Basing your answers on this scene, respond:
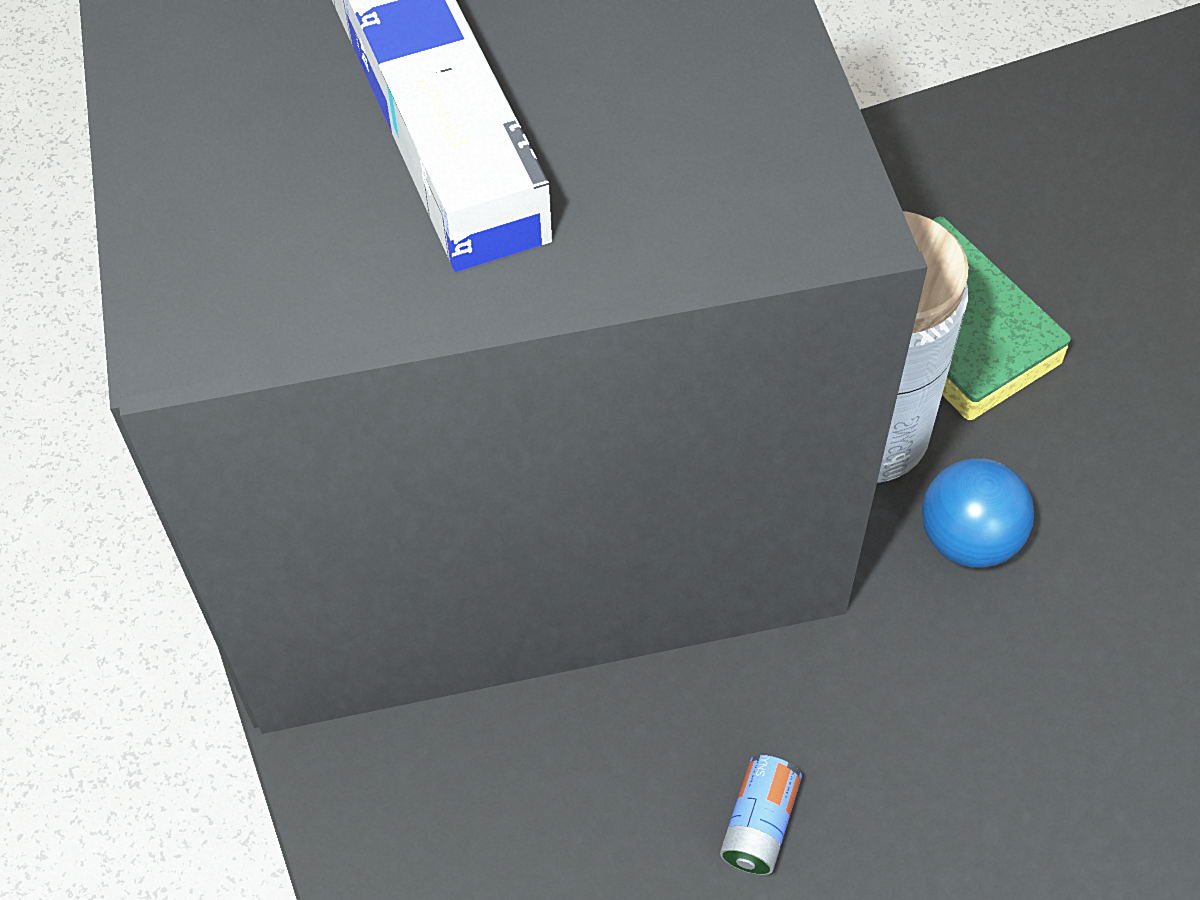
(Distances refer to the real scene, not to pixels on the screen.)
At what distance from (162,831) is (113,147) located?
906 millimetres

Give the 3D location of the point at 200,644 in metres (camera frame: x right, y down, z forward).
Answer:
(-0.364, 0.177, 1.545)

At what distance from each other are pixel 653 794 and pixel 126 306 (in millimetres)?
357

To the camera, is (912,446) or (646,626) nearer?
(646,626)

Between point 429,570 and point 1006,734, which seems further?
point 1006,734

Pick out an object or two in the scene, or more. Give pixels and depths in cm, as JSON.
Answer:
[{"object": "ball", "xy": [978, 512], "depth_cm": 85.1}]

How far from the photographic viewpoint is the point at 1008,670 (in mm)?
861

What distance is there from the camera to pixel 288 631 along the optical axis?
0.77m

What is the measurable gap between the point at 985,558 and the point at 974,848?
14.6 cm

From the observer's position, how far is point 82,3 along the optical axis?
0.73 metres

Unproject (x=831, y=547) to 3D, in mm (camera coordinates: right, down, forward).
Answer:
(111, 47, 815)

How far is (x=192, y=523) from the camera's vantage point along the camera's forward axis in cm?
67.7

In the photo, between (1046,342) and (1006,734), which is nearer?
(1006,734)

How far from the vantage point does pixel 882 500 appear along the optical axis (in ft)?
3.01

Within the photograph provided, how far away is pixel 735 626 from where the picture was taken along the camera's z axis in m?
0.86

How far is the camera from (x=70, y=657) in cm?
154.0

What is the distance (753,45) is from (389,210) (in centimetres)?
17.1

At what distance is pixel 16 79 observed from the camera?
6.365 ft
